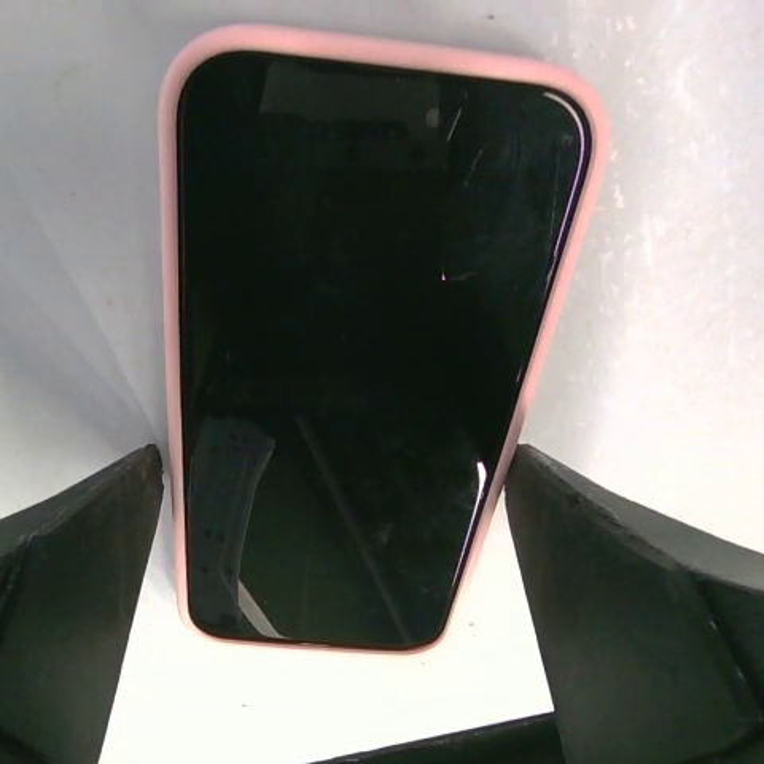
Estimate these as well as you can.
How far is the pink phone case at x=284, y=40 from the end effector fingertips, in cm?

8.9 cm.

